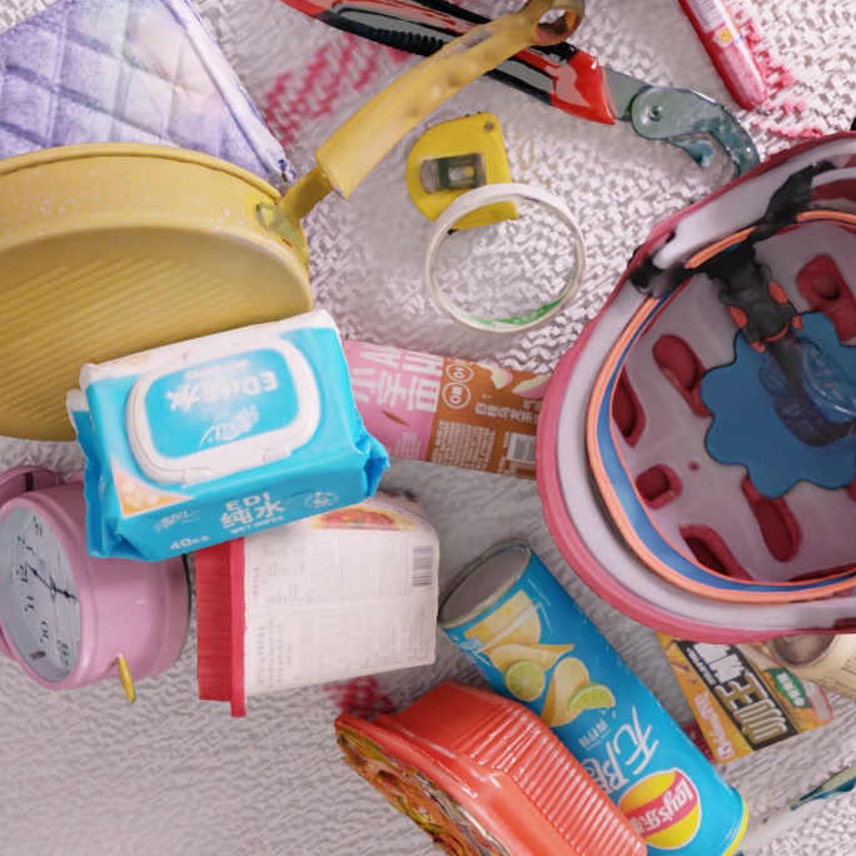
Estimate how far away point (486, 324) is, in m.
0.599
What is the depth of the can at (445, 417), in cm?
61.7
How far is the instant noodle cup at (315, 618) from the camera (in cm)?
61.9
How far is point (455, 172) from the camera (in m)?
0.586
